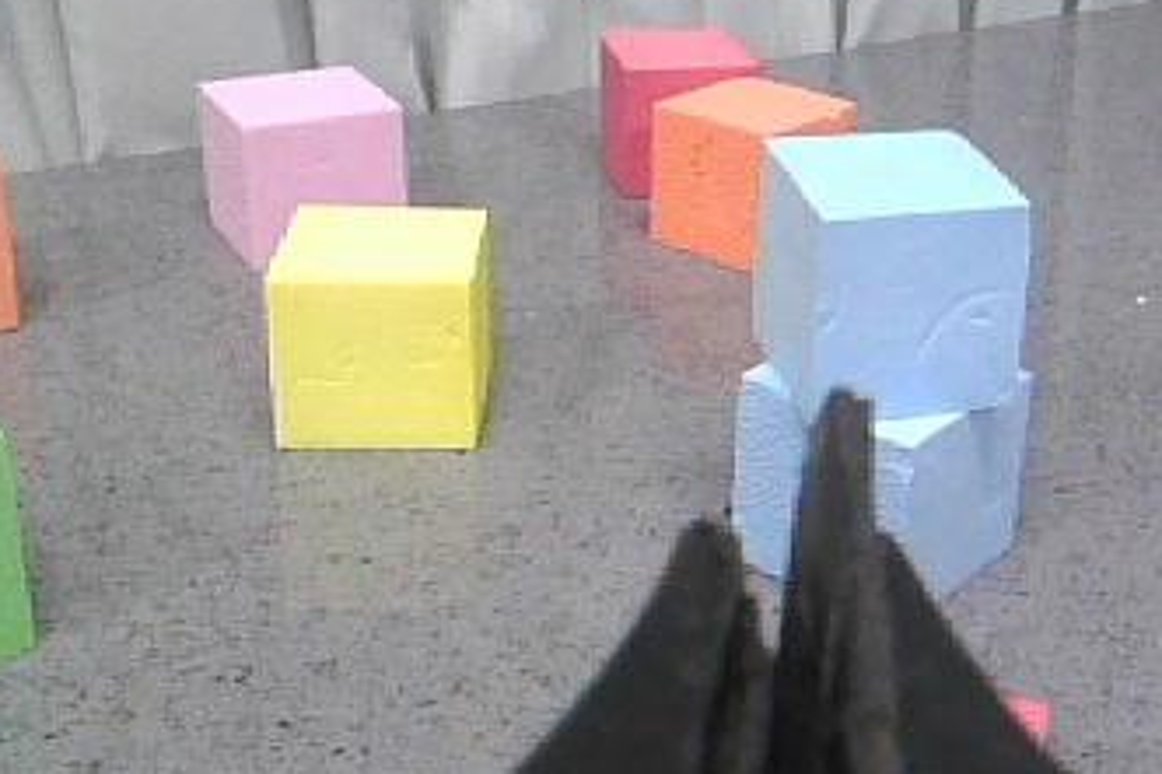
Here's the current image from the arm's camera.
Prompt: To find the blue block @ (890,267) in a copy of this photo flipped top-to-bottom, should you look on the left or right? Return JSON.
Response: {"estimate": "right"}

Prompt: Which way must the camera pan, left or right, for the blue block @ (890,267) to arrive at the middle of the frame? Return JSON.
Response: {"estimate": "right"}

